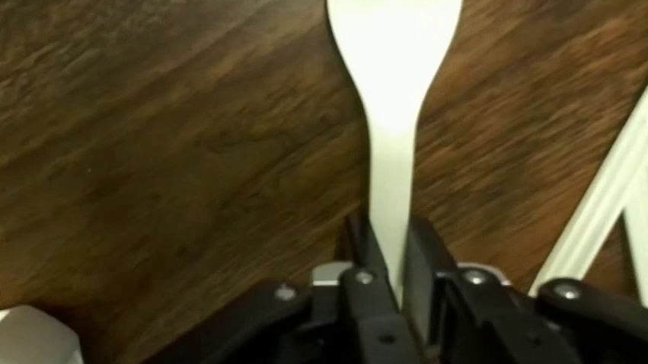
Input: Which is nearer to the camera, would you say: the cream spoon at (x=397, y=5) or the spot at (x=104, y=332)? Reply in plain English.
Output: For the cream spoon at (x=397, y=5) versus the spot at (x=104, y=332), closer to the camera is the cream spoon at (x=397, y=5).
Input: Tell me the distance from the viewpoint to the spot at (x=300, y=229). No need to be exact. Reply in plain English.
Output: The range from the camera to the spot at (x=300, y=229) is 178 mm.
Input: how far is the spot at (x=55, y=330) from the cream spoon at (x=397, y=5) in real life
No need to be exact. Reply in plain English.
Output: Going straight from the cream spoon at (x=397, y=5) to the spot at (x=55, y=330) covers 137 mm.
Input: What's the distance between the spot at (x=45, y=242) and the spot at (x=104, y=332)? No need to be exact. Reply in plain English.
Output: Straight-line distance, the spot at (x=45, y=242) to the spot at (x=104, y=332): 36 mm.
